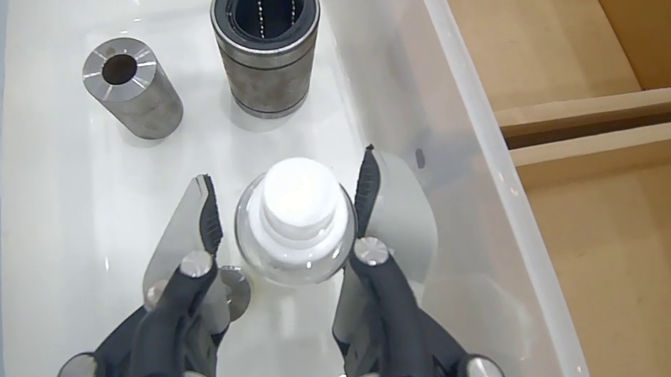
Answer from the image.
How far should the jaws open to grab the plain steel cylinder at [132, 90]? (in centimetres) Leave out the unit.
3.6
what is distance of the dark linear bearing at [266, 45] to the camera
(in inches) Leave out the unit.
6.0
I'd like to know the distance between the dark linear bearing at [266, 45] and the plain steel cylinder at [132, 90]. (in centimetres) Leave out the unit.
7.2
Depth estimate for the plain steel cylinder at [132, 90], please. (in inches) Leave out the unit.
6.6
